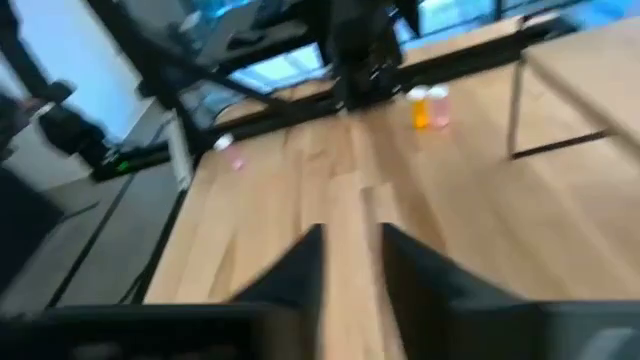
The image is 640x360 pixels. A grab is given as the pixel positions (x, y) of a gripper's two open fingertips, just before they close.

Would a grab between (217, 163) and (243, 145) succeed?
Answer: Yes

